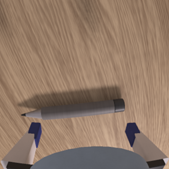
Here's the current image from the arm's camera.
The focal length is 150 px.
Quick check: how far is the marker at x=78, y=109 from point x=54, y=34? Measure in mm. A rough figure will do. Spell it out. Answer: Ninety-two millimetres
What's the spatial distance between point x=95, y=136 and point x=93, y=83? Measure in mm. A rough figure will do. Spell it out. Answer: Ninety-two millimetres
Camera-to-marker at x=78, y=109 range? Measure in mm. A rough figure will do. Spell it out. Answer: One hundred eighty-one millimetres
